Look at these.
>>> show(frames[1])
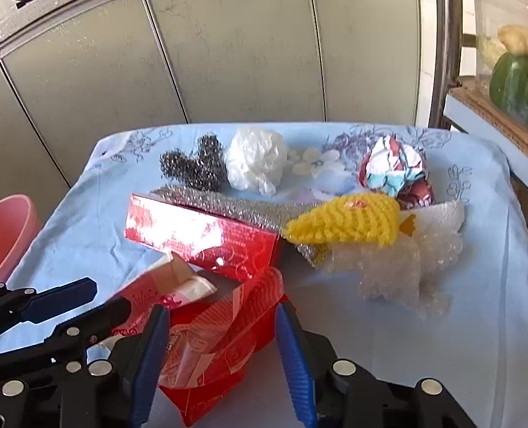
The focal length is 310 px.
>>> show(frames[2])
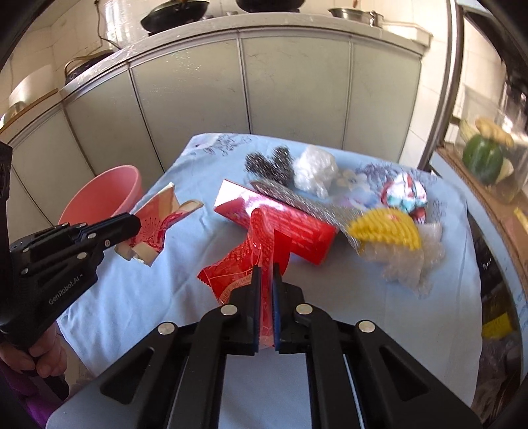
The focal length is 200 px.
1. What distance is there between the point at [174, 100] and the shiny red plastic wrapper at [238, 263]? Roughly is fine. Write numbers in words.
six hundred ninety-eight millimetres
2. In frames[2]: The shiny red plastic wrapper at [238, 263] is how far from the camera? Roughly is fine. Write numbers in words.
one hundred fifty-three millimetres
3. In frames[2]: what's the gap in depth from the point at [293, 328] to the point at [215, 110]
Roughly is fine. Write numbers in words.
five hundred seventy-five millimetres
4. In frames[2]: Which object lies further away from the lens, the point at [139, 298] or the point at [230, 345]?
the point at [139, 298]
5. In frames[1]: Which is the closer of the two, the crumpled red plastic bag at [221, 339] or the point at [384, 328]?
the crumpled red plastic bag at [221, 339]
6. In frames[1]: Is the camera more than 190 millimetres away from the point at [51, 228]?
yes
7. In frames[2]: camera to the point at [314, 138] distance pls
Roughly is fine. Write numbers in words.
seven hundred eighty-one millimetres
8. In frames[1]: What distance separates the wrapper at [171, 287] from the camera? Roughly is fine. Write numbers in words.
one hundred ninety-one millimetres
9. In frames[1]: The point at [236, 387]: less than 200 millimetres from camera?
yes
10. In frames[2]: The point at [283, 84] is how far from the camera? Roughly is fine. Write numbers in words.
six hundred two millimetres
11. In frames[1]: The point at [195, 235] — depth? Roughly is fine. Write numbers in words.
two hundred twenty-one millimetres
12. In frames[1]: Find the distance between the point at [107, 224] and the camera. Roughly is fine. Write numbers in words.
two hundred eighty-nine millimetres
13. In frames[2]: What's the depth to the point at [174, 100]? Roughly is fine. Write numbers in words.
five hundred eighty-six millimetres
